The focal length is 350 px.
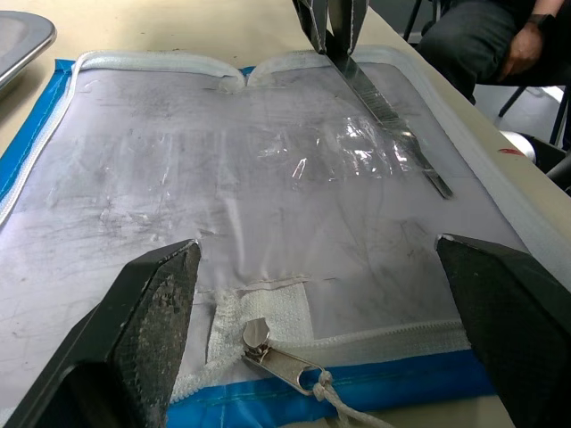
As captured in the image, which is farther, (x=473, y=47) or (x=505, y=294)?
(x=473, y=47)

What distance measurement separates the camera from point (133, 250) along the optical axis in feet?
0.344

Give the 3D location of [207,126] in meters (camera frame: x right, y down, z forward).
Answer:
(-0.032, -0.036, 0.147)

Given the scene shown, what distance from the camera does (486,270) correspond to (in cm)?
7.8

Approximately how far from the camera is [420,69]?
7.73 inches

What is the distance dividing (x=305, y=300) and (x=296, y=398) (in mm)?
24

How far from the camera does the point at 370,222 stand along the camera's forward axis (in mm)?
114

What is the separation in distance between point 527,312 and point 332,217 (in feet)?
0.199

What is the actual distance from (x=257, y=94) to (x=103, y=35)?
6.00 inches

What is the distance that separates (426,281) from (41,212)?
118 millimetres

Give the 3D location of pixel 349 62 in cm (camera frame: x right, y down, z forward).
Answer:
(3.2, -7.5, 17.8)

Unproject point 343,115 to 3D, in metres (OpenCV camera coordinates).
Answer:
(0.025, -0.043, 0.155)

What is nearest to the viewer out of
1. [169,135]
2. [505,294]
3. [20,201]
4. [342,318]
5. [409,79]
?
[505,294]

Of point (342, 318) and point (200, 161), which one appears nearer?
point (342, 318)

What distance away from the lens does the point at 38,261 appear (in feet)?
0.331

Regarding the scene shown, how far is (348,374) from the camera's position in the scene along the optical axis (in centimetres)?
8.3

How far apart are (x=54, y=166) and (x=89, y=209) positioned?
0.028m

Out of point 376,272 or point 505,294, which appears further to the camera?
point 376,272

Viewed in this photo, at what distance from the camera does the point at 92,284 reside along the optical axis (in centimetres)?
9.7

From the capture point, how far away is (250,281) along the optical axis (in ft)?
0.326

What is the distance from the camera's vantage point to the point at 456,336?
0.290ft

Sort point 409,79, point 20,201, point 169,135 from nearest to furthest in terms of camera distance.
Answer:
point 20,201
point 169,135
point 409,79

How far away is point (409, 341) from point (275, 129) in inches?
3.70
